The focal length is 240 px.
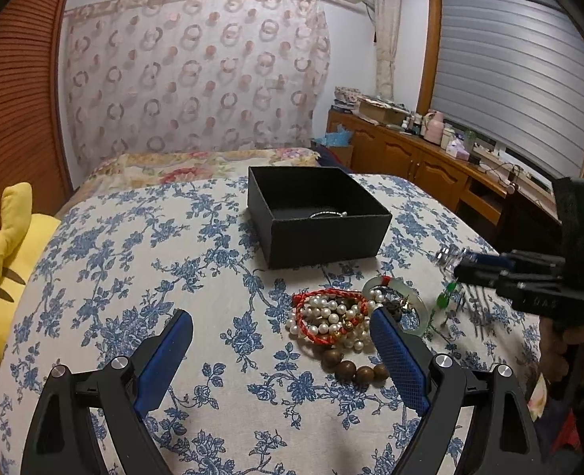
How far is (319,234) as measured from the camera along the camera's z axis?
0.727 ft

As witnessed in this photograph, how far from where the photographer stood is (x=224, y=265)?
23.1cm

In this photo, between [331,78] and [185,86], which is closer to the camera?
[185,86]

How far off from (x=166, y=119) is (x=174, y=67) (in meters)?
0.458

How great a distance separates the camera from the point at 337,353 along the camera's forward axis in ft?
0.514

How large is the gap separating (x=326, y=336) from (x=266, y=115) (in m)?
2.155

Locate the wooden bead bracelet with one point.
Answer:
(354,371)

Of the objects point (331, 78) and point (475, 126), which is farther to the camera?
point (331, 78)

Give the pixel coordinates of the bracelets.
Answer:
(334, 316)

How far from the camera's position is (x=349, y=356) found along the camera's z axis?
6.57 inches

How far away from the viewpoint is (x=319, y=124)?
7.297 feet

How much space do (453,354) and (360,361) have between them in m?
0.096

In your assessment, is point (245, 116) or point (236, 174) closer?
point (236, 174)

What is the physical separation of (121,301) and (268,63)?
216.0 centimetres

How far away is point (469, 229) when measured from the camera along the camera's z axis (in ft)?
1.226

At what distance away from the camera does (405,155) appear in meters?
1.471

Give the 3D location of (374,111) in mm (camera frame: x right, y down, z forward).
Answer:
(653, -979, 1651)

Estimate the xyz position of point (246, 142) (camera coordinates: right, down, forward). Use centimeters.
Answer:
(-40.0, -85.3, 205.9)

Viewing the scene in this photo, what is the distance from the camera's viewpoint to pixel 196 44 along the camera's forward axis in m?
1.376
